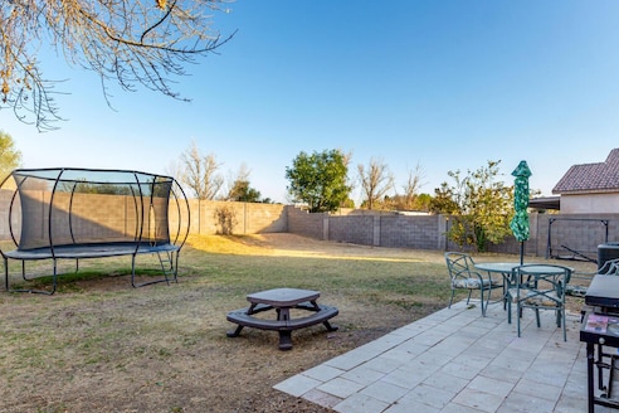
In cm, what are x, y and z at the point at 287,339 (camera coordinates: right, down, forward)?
(-20, 124, 334)

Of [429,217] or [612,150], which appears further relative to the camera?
[612,150]

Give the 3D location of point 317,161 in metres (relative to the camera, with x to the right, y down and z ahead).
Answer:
(0.51, -2.44, 20.02)

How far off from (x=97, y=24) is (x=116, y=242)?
241 inches

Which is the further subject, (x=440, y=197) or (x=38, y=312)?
(x=440, y=197)

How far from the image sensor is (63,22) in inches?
123

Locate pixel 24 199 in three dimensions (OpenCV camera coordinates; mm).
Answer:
(-5212, -115, 6891)

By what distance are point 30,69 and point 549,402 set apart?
4.58 metres

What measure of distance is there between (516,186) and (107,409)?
5.77 m

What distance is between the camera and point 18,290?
6.01 m

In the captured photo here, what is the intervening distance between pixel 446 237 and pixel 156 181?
10.3 m

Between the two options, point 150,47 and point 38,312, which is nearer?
point 150,47

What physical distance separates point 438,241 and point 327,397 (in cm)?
1252

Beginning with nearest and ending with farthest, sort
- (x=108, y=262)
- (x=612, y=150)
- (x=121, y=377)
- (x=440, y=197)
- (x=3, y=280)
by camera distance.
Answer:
(x=121, y=377) < (x=3, y=280) < (x=108, y=262) < (x=440, y=197) < (x=612, y=150)

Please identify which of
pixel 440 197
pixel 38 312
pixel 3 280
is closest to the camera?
pixel 38 312

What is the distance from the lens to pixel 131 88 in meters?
3.33

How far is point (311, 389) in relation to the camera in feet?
7.95

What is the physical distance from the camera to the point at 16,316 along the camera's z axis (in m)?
4.56

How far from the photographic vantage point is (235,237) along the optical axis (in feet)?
55.0

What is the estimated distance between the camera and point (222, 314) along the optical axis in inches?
183

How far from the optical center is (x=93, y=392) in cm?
249

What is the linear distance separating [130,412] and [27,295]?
484cm

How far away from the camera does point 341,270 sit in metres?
8.71
